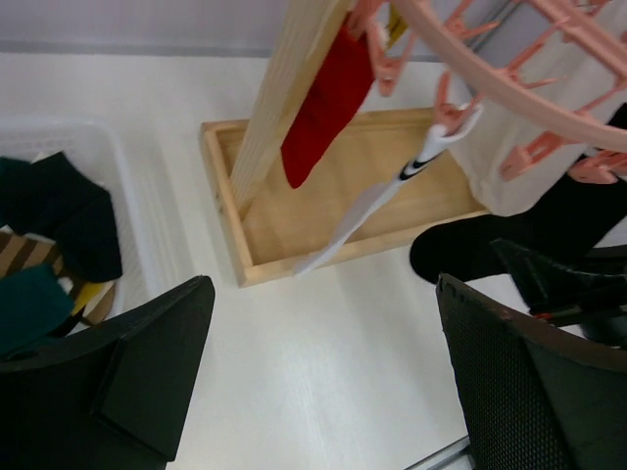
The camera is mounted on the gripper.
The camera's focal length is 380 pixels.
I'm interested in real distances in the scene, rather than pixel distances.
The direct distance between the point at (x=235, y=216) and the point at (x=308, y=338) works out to 8 inches.
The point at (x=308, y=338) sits 21 inches from the camera.
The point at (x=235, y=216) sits 20 inches from the camera.
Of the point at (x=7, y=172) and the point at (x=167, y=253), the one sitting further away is the point at (x=167, y=253).
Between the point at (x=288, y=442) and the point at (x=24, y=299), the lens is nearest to the point at (x=24, y=299).
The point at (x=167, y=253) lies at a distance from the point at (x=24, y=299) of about 7 inches.
